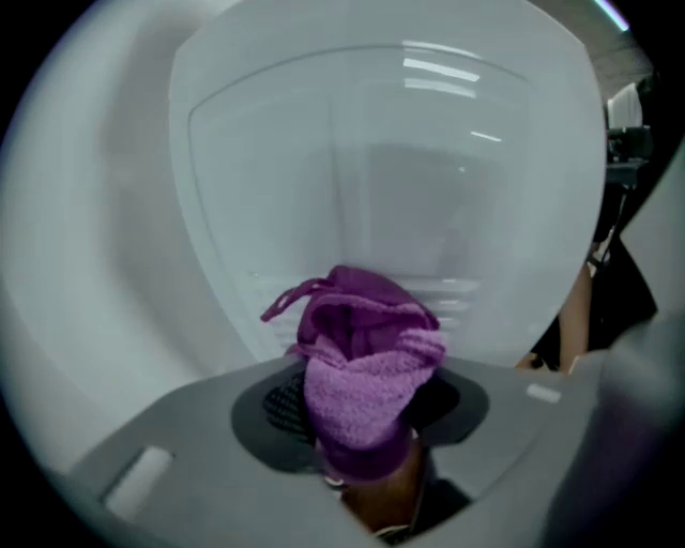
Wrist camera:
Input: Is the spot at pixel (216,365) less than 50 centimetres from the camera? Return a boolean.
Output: True
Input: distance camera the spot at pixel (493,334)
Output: Around 18.1 centimetres
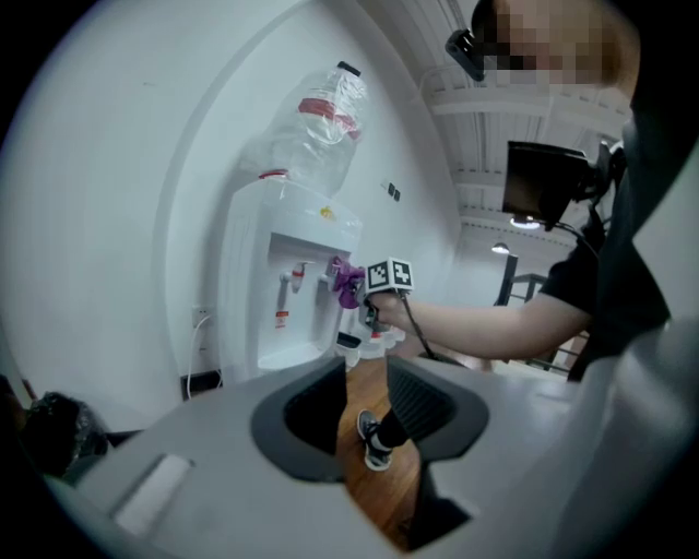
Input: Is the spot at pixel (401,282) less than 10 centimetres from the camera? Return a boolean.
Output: False
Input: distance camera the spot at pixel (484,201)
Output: Around 349.8 centimetres
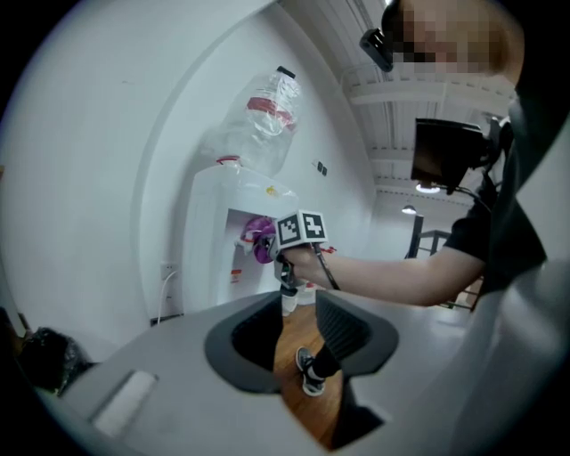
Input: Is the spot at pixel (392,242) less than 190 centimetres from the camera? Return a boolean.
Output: False
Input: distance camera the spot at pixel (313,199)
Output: Around 140.4 centimetres
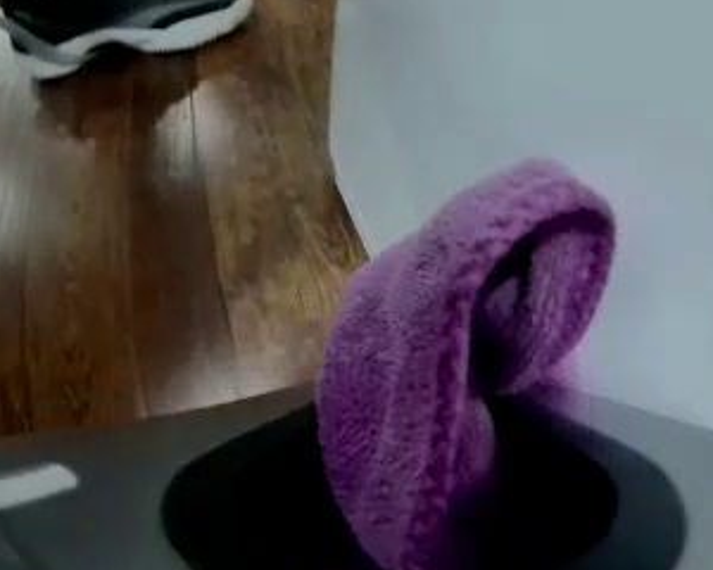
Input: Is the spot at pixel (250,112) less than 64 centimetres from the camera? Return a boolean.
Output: True
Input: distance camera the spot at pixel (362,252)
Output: Around 29.2 centimetres
